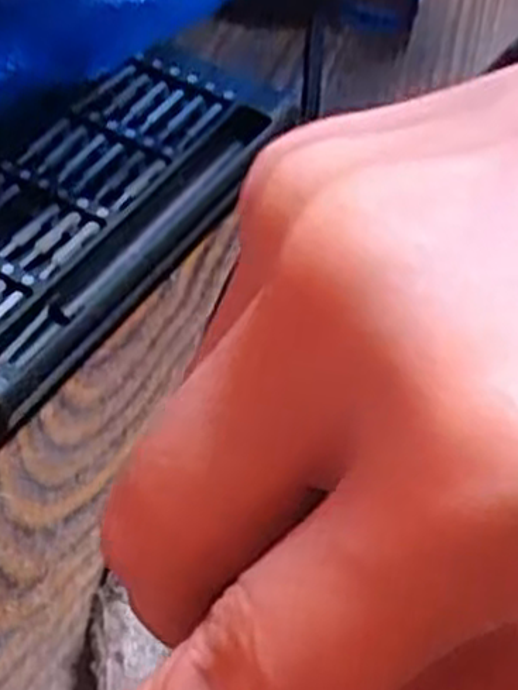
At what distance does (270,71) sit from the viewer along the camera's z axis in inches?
15.72

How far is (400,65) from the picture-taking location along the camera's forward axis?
1.360 feet

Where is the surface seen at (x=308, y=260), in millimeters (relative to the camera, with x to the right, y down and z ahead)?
(4, -7, 101)

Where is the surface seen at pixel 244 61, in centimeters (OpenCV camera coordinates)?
(-0.7, -9.7, 39.6)

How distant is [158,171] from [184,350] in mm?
59

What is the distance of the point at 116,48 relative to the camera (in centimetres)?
28.8

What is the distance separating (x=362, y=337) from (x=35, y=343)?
0.20 metres

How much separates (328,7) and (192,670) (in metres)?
0.33

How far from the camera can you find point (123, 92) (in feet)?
1.13

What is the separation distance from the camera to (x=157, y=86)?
0.35 metres

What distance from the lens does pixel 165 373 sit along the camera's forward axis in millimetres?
288

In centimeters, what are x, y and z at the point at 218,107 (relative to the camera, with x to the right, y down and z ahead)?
(-1.4, -7.1, 34.5)

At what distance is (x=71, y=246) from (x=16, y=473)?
0.07 m

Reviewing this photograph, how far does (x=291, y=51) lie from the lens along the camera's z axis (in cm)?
40.1

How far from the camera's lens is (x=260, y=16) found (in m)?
0.40

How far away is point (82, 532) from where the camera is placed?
0.823 feet
